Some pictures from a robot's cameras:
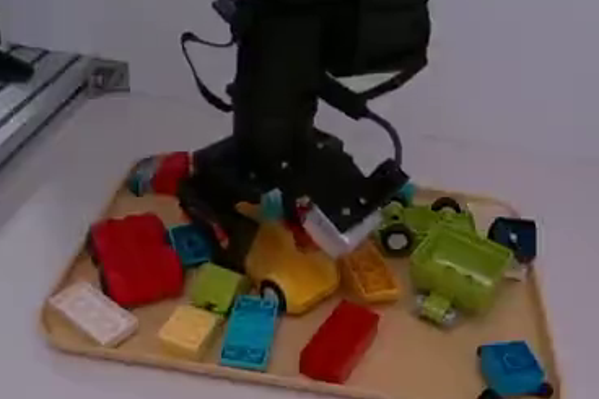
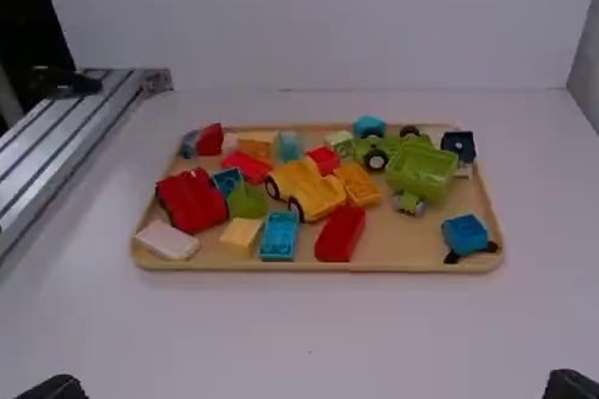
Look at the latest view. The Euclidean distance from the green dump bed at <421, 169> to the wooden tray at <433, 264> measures 114 mm.
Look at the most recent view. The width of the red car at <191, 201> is 60 mm.
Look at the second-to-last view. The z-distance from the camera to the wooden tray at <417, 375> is 457 mm.
